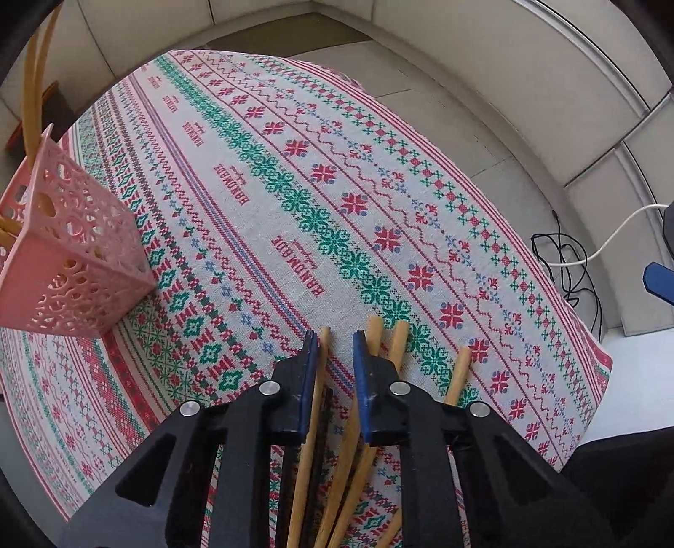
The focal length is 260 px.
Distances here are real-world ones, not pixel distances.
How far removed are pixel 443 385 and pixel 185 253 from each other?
0.172m

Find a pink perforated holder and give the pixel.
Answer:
[71,261]

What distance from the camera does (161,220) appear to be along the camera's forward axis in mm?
144

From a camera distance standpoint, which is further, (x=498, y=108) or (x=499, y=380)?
(x=498, y=108)

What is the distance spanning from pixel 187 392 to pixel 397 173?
0.188m

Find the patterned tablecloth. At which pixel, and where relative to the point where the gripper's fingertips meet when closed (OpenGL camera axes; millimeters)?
(295, 202), offset (-25, 78, -20)

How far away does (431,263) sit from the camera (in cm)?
14.6

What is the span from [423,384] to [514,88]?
629mm

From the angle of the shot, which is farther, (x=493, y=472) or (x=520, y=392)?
(x=520, y=392)

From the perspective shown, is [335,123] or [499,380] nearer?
[499,380]

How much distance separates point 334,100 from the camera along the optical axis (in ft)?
0.578

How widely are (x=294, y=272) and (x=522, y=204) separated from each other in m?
0.593

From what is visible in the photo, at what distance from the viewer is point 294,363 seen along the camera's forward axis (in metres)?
0.094

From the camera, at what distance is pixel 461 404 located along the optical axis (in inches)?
5.02

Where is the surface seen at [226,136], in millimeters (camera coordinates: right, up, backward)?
(-84, 104, -163)

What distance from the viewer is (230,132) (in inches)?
6.44

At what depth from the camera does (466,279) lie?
5.71 inches

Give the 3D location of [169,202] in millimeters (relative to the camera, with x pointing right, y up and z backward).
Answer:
(-115, 50, -147)

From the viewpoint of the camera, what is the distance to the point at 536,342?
0.137 m
